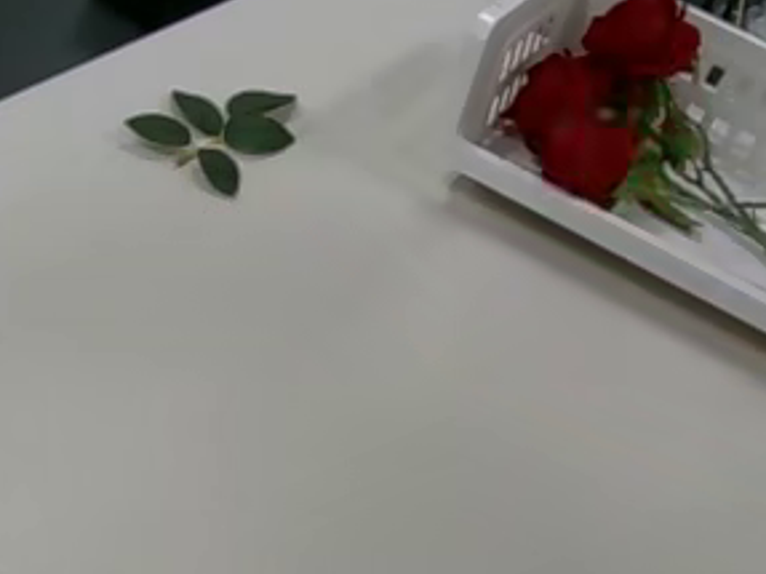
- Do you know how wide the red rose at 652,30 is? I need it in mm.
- 70mm
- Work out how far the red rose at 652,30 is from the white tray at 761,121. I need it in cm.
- 16.5cm
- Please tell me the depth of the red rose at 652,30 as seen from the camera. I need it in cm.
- 79.6cm
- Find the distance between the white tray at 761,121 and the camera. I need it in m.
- 0.902m
